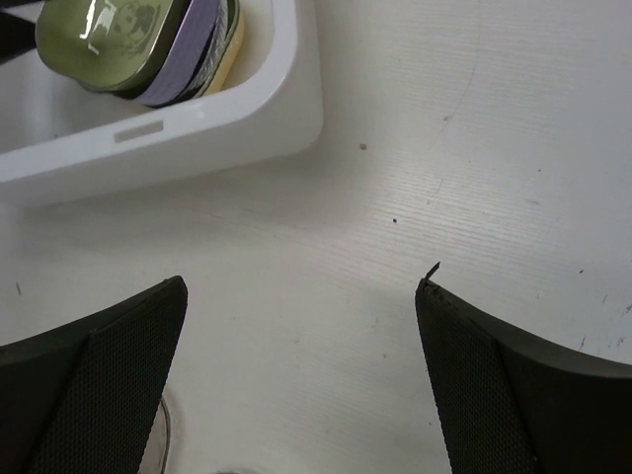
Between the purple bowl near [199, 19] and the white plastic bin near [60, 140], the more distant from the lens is the purple bowl.
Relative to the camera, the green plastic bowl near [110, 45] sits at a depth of 35.6 centimeters.
